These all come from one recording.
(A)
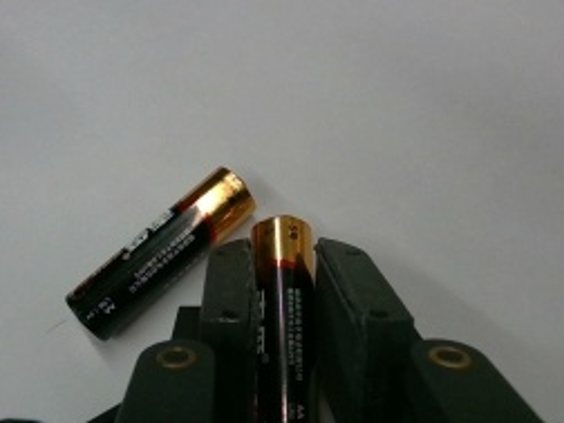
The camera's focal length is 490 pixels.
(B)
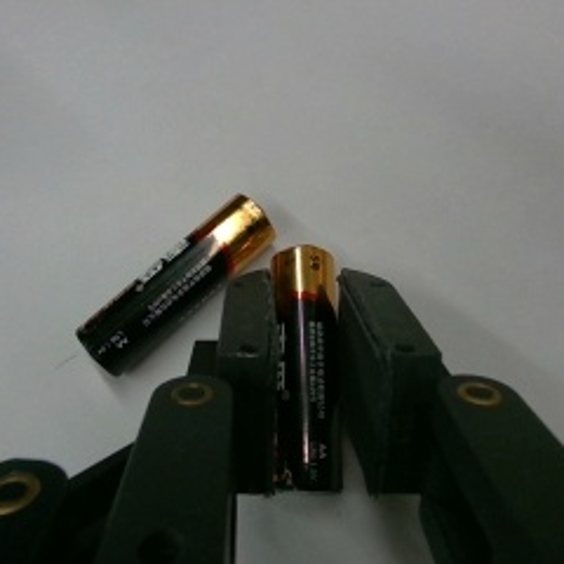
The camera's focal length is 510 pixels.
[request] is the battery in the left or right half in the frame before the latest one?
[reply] left
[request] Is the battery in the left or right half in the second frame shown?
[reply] left
